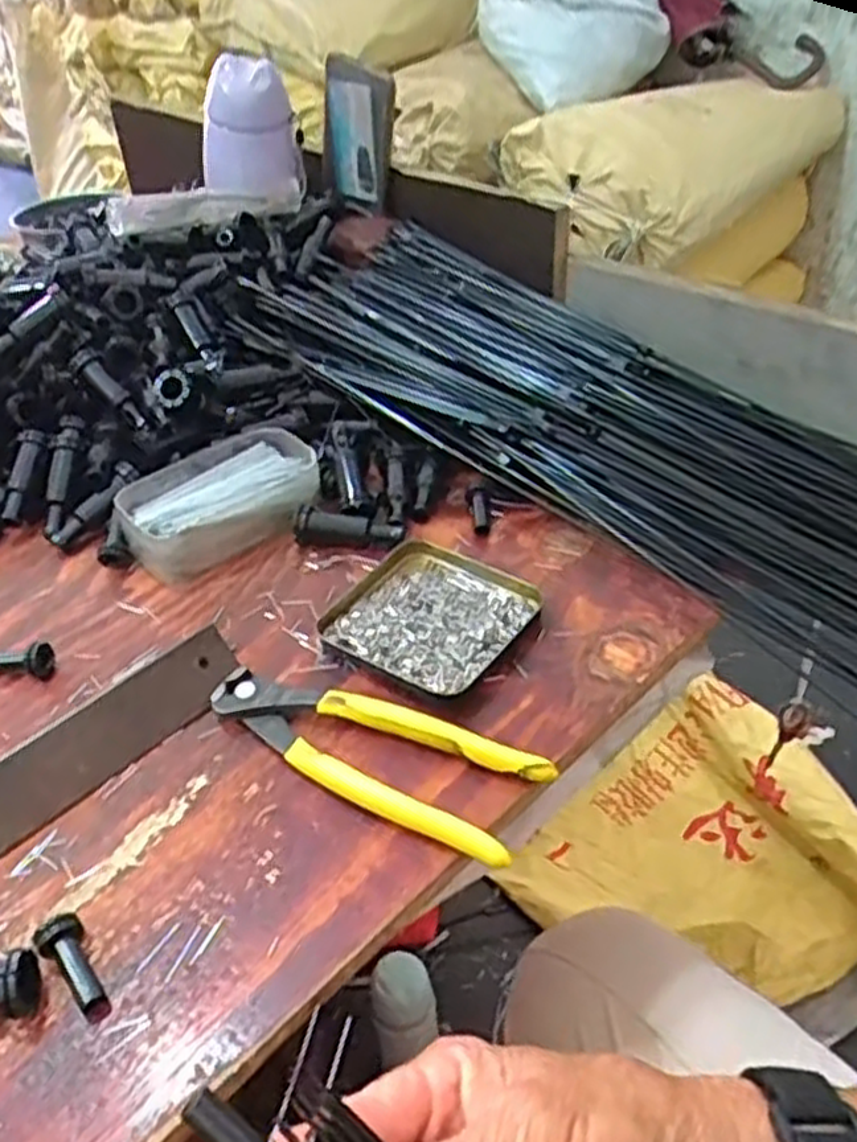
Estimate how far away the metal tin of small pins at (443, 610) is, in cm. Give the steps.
Edge pixels: (318, 627), (541, 604)
True span parallel to the image plane ~ 12.2 cm
Apparent span = sqrt((541 - 318)**2 + (627 - 604)**2) = 224 px
Focal length ~ 910 px
Distance = focal length * true span / apparent span = 910 * 12.2 / 224 = 49.6 cm
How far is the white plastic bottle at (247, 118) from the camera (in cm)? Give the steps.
Edge pixels: (253, 56), (253, 199)
True span parallel to the image plane ~ 11.5 cm
Apparent span = 199 - 56 = 143 px
Distance = focal length * true span / apparent span = 910 * 11.5 / 143 = 73.2 cm
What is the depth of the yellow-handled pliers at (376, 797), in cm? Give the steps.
Edge pixels: (219, 715), (495, 838)
True span parallel to the image plane ~ 14.1 cm
Apparent span = sqrt((495 - 219)**2 + (838 - 715)**2) = 302 px
Distance = focal length * true span / apparent span = 910 * 14.1 / 302 = 42.5 cm
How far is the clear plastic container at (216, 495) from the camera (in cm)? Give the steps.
Edge pixels: (127, 547), (316, 457)
True span parallel to the image plane ~ 13.0 cm
Apparent span = sqrt((316 - 127)**2 + (547 - 457)**2) = 209 px
Distance = focal length * true span / apparent span = 910 * 13.0 / 209 = 56.6 cm
